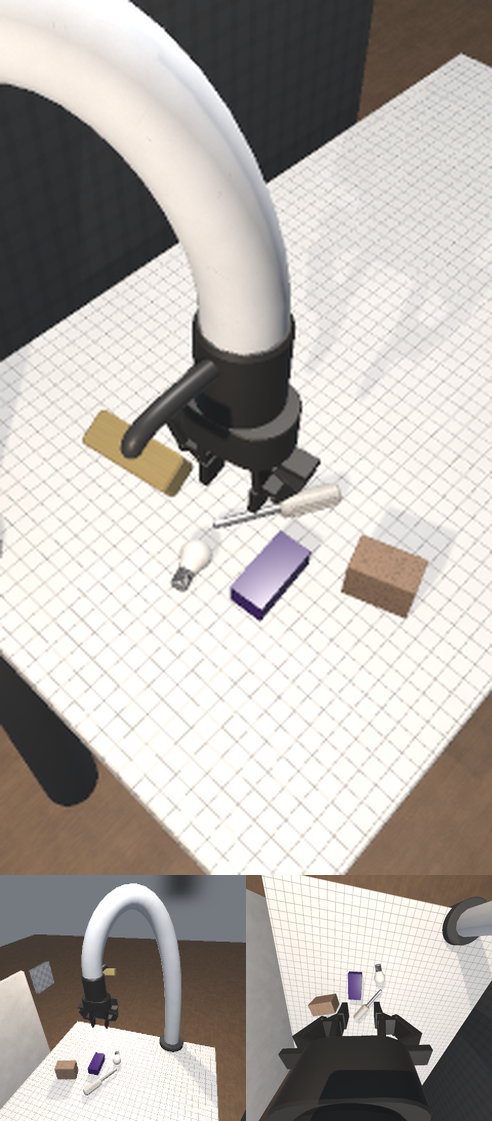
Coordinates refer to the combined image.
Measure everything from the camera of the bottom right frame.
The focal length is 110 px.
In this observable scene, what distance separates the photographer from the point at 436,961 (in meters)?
0.29

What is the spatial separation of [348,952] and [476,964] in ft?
1.14

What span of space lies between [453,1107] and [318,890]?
101.6 centimetres

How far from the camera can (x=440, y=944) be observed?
27.0cm

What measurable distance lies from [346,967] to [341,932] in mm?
83

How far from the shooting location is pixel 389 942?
0.874 feet

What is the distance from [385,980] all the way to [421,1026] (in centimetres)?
21.9

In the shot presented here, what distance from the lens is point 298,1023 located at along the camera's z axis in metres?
0.37

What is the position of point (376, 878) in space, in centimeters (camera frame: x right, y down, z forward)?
(5.3, -85.7, 76.7)

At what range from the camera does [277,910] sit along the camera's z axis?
23.4 cm

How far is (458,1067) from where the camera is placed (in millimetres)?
573

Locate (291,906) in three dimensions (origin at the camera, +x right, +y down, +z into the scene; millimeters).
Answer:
(-168, -198, 231)

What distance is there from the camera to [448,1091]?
2.013ft

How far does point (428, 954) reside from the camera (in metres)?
0.28

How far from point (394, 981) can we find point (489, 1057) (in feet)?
1.72

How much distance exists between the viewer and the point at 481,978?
31.2 centimetres

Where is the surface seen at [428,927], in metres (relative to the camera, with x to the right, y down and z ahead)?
(0.139, -0.166, 0.254)

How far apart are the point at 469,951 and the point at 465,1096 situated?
662mm
